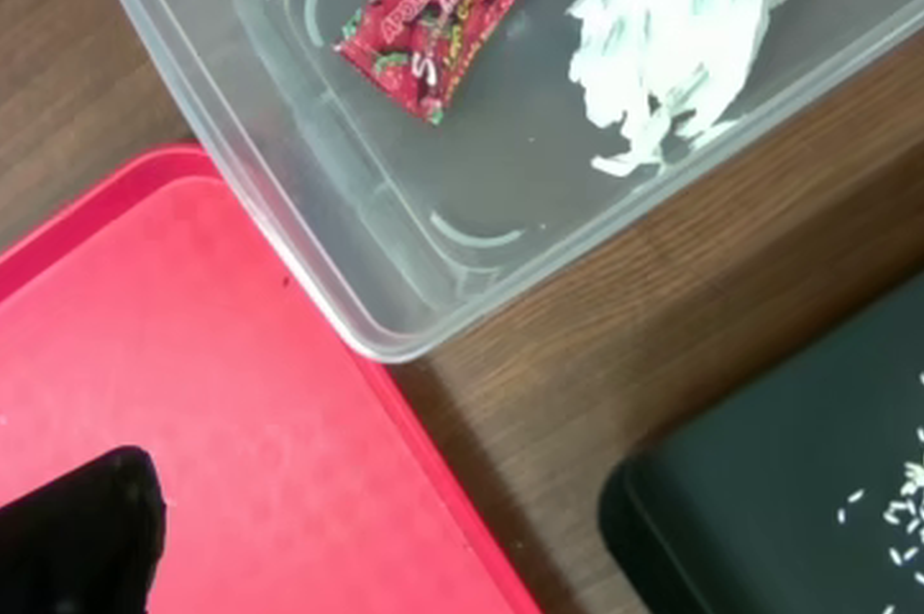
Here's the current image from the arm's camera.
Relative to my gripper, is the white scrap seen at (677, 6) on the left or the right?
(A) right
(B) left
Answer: A
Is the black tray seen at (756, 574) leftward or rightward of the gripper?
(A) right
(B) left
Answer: A
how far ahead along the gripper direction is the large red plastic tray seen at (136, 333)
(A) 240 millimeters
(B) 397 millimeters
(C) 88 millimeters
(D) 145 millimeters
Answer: A
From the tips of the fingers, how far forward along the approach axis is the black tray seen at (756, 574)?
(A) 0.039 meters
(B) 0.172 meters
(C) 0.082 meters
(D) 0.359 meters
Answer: B
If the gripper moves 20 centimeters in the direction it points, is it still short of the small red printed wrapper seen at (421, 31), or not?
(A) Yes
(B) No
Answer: A
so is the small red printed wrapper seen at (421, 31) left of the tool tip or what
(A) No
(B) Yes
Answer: B
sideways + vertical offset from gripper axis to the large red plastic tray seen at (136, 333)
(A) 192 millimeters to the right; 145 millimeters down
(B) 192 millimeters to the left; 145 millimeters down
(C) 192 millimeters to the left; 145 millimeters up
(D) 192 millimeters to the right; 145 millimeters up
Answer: B
